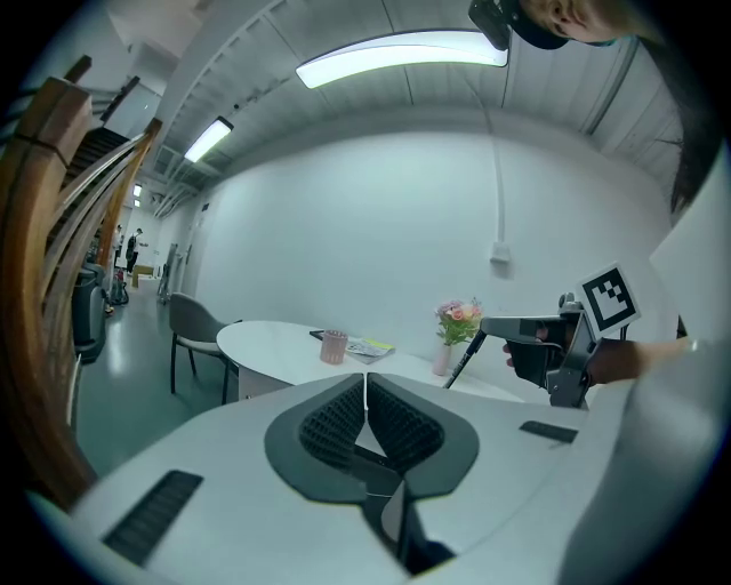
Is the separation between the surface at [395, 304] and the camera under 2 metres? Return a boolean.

True

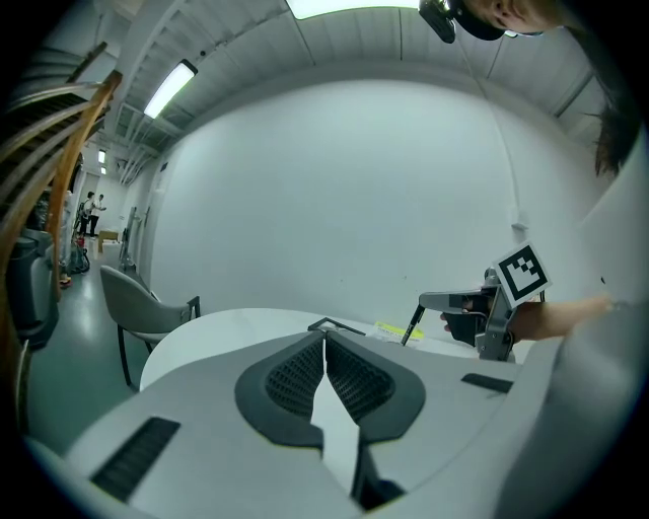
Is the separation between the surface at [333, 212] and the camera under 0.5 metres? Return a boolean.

False

